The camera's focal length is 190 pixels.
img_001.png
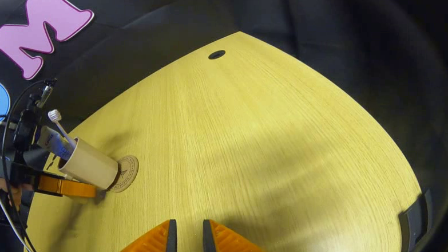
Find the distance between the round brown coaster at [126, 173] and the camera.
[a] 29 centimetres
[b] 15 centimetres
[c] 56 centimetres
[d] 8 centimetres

[a]

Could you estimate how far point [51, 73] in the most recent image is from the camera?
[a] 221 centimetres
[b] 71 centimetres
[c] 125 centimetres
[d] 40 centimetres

[d]

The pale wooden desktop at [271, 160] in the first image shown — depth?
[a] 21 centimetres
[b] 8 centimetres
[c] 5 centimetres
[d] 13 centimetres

[a]

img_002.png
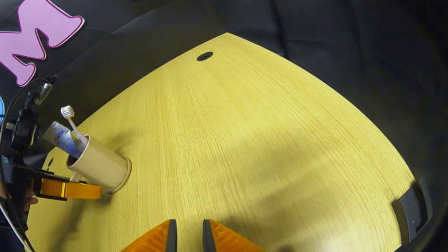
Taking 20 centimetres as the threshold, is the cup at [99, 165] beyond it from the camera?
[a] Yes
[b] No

[a]

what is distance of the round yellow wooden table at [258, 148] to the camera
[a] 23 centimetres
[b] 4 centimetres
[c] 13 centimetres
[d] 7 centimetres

[a]

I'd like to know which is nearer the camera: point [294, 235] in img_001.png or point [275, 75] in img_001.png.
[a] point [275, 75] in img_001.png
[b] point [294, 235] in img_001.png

[b]

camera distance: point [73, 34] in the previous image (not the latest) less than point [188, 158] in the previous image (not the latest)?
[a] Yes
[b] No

[b]

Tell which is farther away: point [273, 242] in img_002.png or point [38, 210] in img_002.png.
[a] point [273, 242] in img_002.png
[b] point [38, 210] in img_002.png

[b]

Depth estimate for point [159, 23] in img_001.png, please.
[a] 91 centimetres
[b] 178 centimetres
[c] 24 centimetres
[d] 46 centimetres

[d]

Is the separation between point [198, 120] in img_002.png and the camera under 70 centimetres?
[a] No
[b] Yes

[b]

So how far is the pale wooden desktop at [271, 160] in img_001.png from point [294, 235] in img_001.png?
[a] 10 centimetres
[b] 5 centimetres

[a]

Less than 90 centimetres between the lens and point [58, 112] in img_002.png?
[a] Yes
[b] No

[a]

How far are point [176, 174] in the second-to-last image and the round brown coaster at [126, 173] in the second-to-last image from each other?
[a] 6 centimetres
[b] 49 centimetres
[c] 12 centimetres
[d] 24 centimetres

[c]

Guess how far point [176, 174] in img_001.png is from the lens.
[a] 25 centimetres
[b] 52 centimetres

[a]

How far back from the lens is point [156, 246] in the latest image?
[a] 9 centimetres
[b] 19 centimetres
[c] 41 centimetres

[a]

